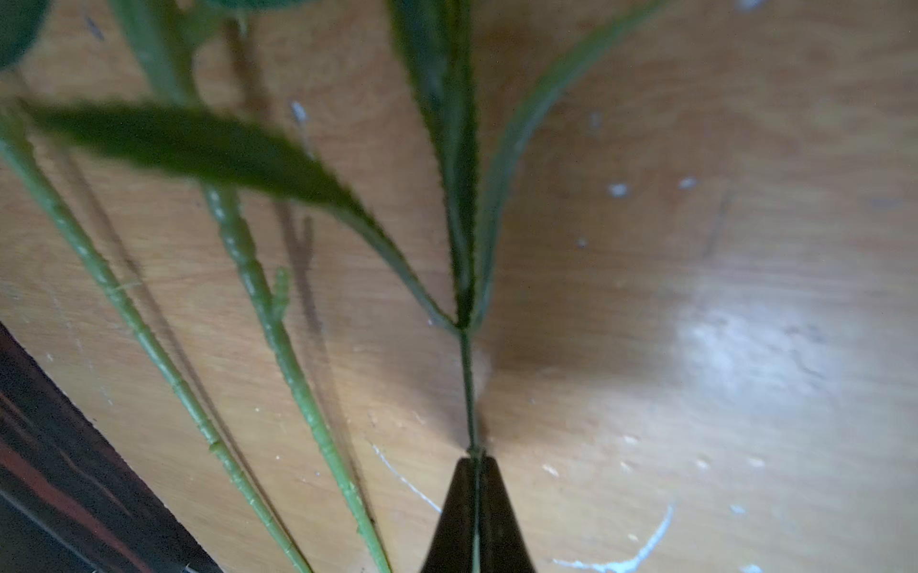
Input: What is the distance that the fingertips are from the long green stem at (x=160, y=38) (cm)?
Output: The fingertips are 12.0 centimeters from the long green stem at (x=160, y=38).
